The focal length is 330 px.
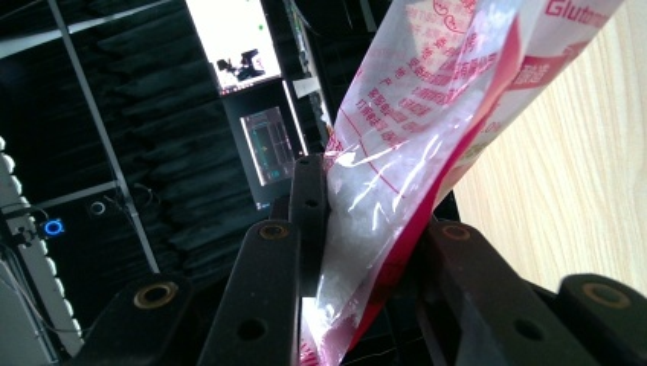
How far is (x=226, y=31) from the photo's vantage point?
5.811 ft

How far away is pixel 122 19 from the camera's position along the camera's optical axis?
2.263m

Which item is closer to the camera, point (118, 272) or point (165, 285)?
point (165, 285)

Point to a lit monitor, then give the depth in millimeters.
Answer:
(232, 46), 1788 millimeters

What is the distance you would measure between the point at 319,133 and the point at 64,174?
2024 mm

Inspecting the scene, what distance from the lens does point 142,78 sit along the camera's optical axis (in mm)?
2326

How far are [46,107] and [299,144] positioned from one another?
1.978 metres

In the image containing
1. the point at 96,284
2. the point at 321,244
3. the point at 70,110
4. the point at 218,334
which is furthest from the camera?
the point at 96,284

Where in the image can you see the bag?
(412, 130)

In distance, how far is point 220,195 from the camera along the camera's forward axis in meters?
2.438

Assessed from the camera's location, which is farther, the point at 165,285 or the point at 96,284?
the point at 96,284

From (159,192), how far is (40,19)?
1438mm

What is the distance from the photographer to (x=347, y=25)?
1.185 metres

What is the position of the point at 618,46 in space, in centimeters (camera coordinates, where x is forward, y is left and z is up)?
(21.3, -19.1, 8.9)

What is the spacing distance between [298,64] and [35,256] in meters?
2.491

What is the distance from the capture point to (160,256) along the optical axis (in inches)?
99.73

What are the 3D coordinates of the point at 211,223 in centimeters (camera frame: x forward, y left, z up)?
(247.8, 83.7, -30.1)

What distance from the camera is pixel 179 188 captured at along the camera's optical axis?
96.22 inches

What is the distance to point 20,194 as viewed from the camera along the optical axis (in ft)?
8.163
